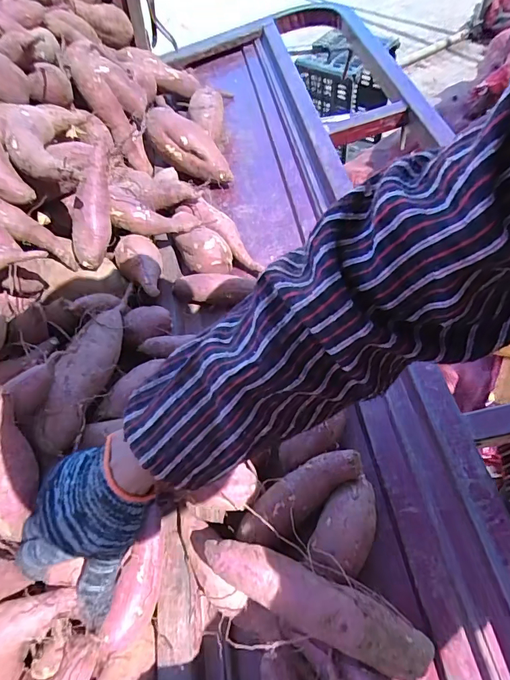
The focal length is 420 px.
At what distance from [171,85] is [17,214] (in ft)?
1.610

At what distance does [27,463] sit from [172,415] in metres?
0.179

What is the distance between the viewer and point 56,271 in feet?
1.671

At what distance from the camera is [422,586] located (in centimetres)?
35.7

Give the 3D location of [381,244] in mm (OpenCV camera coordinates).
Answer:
(69, -52, 226)

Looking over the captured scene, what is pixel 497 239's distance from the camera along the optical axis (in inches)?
7.19

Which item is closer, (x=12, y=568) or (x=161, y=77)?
(x=12, y=568)

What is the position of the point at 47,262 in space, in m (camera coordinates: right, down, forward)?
(-0.255, -0.095, 0.510)

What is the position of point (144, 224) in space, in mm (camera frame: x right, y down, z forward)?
(-148, -155, 559)

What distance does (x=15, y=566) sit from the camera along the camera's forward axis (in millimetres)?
343

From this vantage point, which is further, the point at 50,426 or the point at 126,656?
the point at 50,426

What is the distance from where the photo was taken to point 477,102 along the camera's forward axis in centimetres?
128.8

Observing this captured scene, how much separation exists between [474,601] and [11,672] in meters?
0.375

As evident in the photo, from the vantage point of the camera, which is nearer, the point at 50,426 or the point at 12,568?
the point at 12,568

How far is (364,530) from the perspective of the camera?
0.357 m

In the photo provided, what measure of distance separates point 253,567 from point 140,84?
763 millimetres

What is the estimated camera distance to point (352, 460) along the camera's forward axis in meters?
0.379

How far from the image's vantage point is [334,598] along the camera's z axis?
30.7 cm

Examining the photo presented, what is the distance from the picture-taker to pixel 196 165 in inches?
27.30

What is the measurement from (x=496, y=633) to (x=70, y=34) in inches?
38.57

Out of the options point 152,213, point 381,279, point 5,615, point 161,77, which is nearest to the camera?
point 381,279

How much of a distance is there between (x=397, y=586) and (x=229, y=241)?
461mm

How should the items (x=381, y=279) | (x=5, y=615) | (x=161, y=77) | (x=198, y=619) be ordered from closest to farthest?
1. (x=381, y=279)
2. (x=5, y=615)
3. (x=198, y=619)
4. (x=161, y=77)
